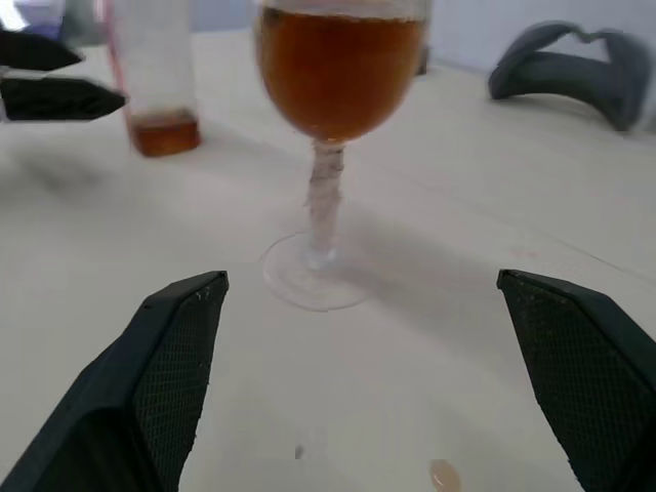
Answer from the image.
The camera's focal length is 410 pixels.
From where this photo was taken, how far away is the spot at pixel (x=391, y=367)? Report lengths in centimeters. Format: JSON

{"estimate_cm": 19.4}

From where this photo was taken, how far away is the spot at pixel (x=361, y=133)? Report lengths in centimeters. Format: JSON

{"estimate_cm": 17.0}

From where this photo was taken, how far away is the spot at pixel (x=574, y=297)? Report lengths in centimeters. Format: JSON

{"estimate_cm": 7.5}

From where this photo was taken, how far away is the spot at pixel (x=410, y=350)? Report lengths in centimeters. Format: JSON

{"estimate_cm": 20.4}

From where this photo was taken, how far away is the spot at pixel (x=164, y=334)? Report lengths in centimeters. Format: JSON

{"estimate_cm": 6.7}

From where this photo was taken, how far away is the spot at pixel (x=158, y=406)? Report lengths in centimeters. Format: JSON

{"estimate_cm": 6.3}

